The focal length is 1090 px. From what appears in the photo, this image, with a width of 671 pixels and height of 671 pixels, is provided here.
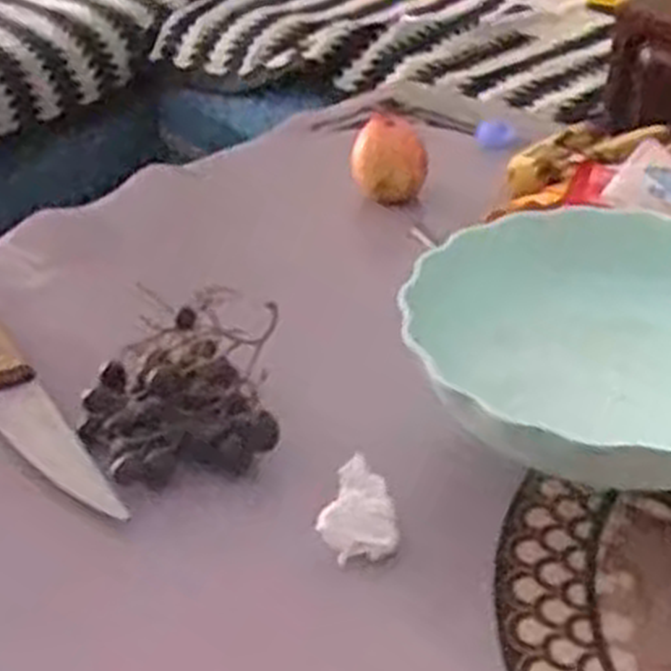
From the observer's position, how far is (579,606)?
1.733 feet

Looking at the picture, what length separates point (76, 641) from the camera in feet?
2.53

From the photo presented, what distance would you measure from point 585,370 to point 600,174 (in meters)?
0.21

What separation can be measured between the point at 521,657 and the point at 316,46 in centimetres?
113.8

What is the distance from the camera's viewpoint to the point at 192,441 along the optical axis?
0.61 meters

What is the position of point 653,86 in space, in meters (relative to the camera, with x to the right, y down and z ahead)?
(0.318, -0.248, 1.095)

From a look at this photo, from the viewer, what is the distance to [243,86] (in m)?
1.60

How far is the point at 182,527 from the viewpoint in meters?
0.64

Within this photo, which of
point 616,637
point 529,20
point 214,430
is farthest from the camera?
point 529,20

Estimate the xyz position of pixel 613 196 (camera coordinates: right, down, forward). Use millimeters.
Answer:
(193, -96, 759)

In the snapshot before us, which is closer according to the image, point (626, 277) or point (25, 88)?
point (626, 277)

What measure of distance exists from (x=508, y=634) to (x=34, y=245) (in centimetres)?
48.0

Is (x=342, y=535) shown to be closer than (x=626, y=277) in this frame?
Yes

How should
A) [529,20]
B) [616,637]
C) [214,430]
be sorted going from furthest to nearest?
1. [529,20]
2. [214,430]
3. [616,637]

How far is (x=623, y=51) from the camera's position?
1.09 m

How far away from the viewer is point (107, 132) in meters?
1.77

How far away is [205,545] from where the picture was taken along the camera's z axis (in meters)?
0.65

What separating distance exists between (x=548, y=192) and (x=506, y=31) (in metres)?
0.80

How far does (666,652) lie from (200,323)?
31.3cm

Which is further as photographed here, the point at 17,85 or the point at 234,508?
the point at 17,85

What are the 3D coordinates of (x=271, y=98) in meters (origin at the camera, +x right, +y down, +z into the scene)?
(-0.091, -0.337, 1.572)

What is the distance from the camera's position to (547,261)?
2.134 ft

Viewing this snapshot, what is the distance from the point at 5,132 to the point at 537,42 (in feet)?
2.52
